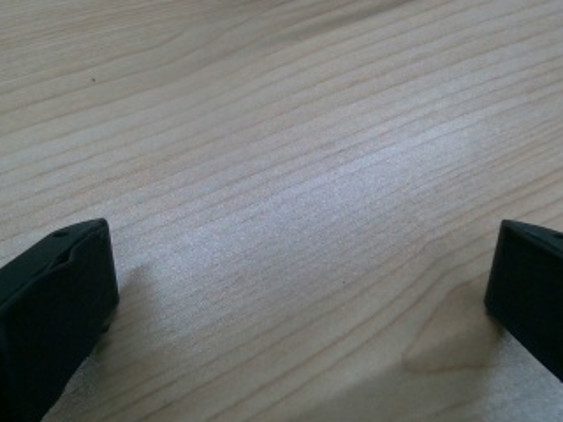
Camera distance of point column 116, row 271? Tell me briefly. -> Point column 116, row 271 appears at a camera distance of 9.9 centimeters.
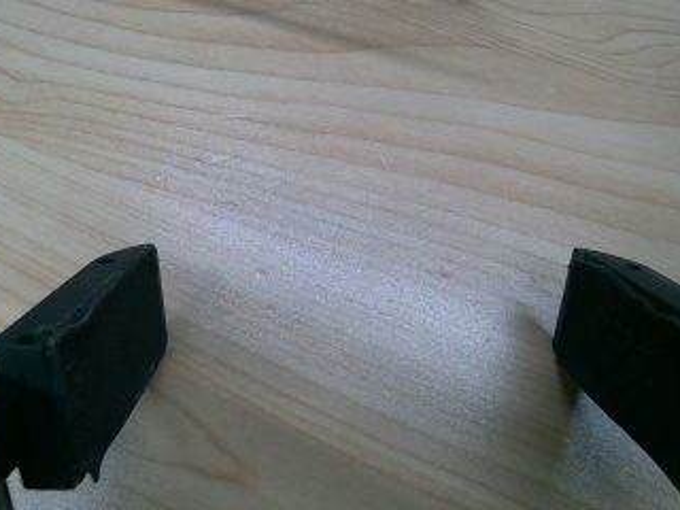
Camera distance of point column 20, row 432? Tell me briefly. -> Point column 20, row 432 appears at a camera distance of 5.8 centimeters.
